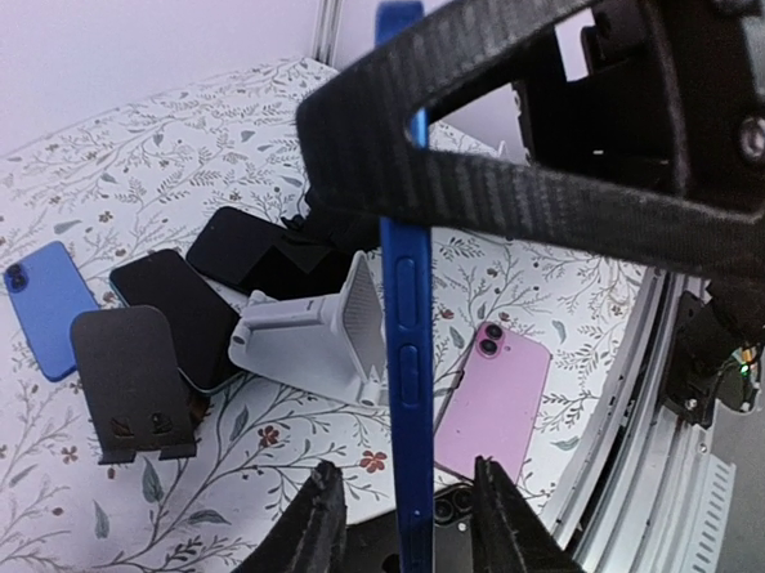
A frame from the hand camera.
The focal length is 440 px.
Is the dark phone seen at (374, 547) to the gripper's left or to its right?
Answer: The dark phone seen at (374, 547)? left.
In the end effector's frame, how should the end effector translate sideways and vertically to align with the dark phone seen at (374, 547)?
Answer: In the end effector's frame, pointing the fingers straight at the dark phone seen at (374, 547) calls for a shift of 0.02 metres left and 0.17 metres down.
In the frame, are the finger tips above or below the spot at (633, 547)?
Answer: In the frame, the finger tips are above the spot at (633, 547).
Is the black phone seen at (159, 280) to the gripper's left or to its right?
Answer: The black phone seen at (159, 280)? left.
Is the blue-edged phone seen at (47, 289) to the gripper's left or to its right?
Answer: The blue-edged phone seen at (47, 289)? left.
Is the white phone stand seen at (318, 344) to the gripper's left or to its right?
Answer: The white phone stand seen at (318, 344)? left.
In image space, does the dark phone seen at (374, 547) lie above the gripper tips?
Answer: No.
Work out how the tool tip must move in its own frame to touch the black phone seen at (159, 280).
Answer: The hand-frame displacement from the fingertips to the black phone seen at (159, 280) is 0.21 metres left, 0.07 metres down and 0.22 metres forward.
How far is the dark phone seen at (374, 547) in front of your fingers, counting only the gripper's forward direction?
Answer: I'd say 0.07 metres.
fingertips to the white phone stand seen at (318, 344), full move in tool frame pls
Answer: The gripper should go 0.06 metres left, 0.09 metres down and 0.17 metres forward.
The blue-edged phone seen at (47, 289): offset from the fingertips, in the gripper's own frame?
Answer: Measured from the fingertips in the gripper frame, the blue-edged phone seen at (47, 289) lies 0.31 metres left, 0.06 metres down and 0.19 metres forward.
